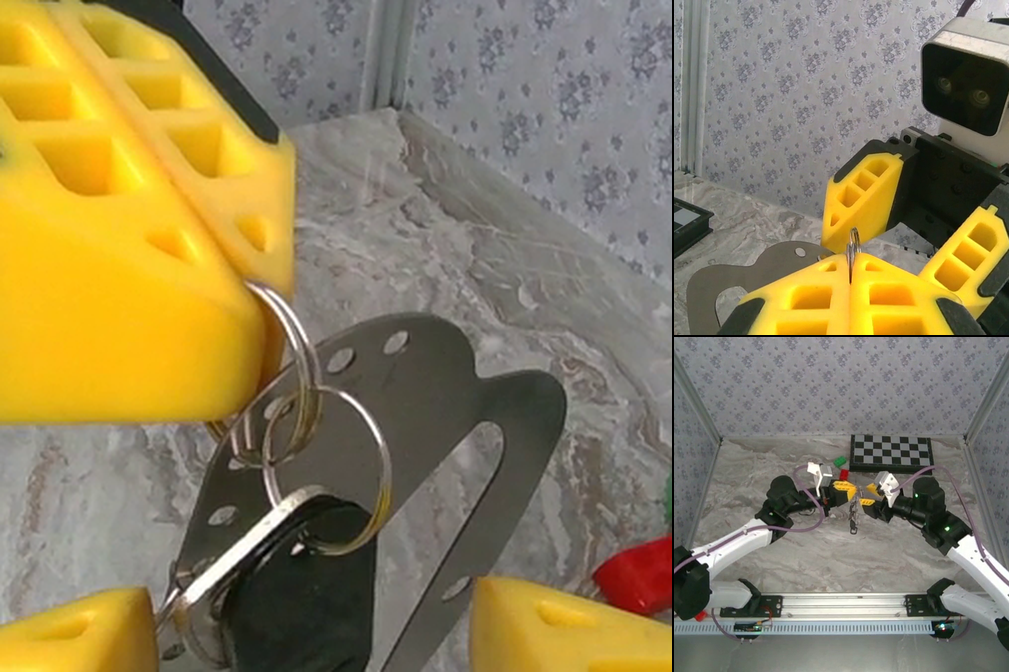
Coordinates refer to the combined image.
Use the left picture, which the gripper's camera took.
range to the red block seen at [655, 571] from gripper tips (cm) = 39.4
